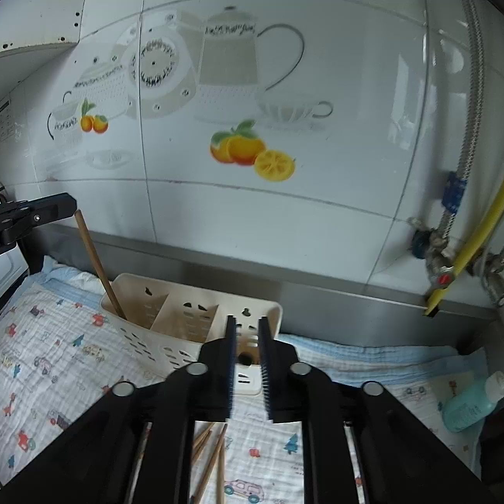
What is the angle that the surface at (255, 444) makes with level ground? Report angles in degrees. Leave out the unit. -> 0
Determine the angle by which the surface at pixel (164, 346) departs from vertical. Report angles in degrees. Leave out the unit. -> 2
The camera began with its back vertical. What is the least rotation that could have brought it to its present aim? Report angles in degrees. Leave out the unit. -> 38
